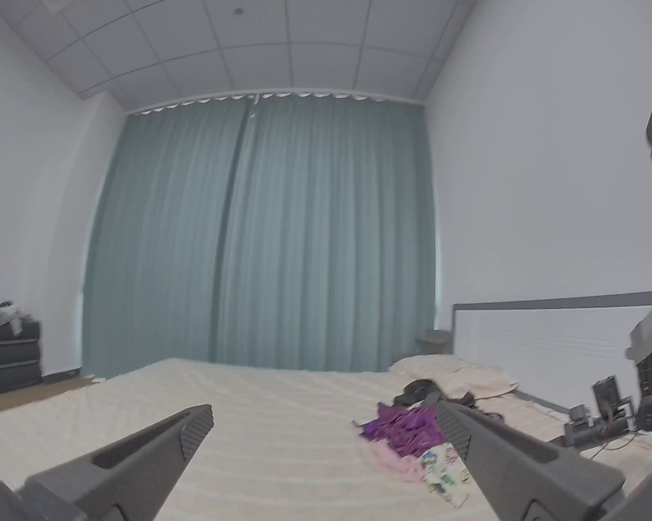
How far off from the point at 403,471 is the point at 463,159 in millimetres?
1884

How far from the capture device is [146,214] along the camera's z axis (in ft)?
6.145

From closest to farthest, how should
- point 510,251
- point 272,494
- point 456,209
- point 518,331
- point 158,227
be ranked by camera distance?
point 272,494 < point 518,331 < point 510,251 < point 456,209 < point 158,227

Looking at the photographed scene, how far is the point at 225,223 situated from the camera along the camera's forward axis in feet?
6.221

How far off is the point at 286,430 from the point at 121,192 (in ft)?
8.546

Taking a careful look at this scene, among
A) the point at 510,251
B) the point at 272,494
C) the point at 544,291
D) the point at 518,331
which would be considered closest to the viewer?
the point at 272,494

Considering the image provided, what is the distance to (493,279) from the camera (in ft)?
3.938

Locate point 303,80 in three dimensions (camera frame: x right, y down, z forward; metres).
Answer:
(-0.214, -1.773, 2.079)

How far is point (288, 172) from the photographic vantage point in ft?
6.578

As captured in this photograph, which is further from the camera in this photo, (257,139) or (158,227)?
(257,139)

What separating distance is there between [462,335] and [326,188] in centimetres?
152.4

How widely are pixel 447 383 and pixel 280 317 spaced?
122.9 centimetres

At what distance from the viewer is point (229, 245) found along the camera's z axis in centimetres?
184.7

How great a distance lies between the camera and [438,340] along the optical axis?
1.646 meters

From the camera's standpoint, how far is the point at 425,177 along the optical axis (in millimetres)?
2075

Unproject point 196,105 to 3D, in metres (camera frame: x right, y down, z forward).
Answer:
(-1.361, -1.705, 2.175)

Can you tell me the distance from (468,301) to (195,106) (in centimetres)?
312.0

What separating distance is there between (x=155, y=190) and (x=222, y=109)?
3.463ft

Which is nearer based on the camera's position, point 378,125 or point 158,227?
point 158,227

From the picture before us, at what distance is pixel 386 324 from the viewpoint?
181.8 cm

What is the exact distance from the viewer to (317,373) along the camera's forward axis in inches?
53.06

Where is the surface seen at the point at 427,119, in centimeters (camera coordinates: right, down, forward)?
(102.1, -146.4, 218.6)

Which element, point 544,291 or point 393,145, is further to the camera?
point 393,145
